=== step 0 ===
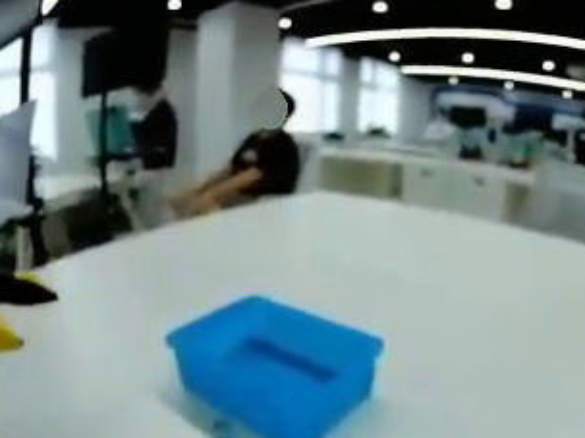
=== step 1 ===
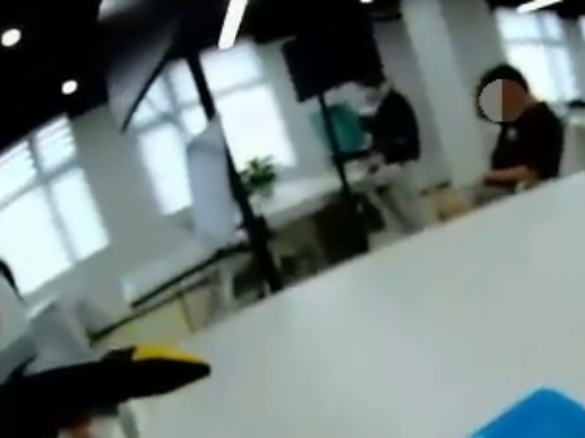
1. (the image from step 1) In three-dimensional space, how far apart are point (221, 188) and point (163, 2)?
1.3 ft.
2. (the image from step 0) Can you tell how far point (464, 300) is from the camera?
1.8 ft.
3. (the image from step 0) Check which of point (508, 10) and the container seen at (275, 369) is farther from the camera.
Point (508, 10).
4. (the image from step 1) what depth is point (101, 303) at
12.3 ft.
